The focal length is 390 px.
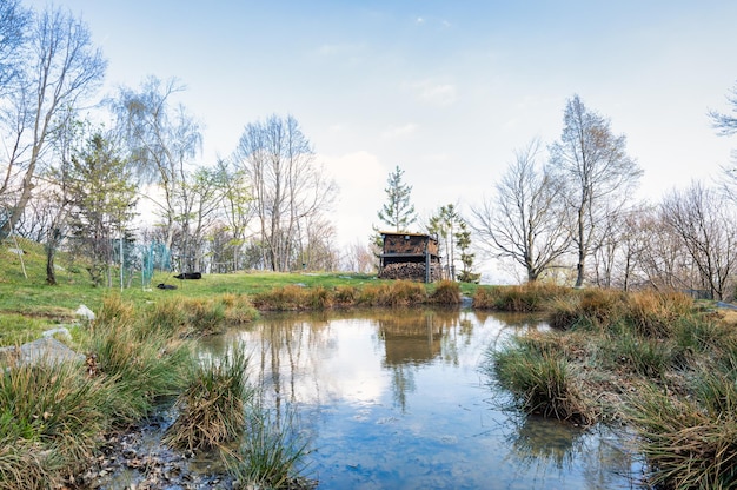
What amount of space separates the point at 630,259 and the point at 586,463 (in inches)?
935

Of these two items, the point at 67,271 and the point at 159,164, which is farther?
the point at 159,164

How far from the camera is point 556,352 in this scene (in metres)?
5.24

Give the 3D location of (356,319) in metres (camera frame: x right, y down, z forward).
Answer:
(-0.38, 2.29, 11.98)

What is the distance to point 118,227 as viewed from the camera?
15.3 m

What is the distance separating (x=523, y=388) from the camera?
462 centimetres

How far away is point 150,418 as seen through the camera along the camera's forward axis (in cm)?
416

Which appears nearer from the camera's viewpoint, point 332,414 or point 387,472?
point 387,472

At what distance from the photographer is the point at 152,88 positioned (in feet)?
75.9

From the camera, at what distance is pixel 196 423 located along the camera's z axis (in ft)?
11.7

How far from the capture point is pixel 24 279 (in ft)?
42.8

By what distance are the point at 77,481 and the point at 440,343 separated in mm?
6566

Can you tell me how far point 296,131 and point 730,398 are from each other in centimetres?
2984

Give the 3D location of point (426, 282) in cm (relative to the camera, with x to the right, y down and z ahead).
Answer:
(352, 224, 2358)

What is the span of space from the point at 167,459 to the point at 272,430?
909mm

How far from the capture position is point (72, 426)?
3.11m

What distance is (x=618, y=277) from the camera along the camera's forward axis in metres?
24.0

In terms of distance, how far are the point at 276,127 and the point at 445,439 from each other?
28850 mm

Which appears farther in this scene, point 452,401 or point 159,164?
point 159,164

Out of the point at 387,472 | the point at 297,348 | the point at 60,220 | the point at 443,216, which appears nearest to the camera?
the point at 387,472

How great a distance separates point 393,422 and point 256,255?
1464 inches

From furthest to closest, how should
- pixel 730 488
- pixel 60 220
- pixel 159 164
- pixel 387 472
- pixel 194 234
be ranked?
1. pixel 194 234
2. pixel 159 164
3. pixel 60 220
4. pixel 387 472
5. pixel 730 488

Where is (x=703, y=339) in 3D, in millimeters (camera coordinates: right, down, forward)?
(4753, 1345, 5547)
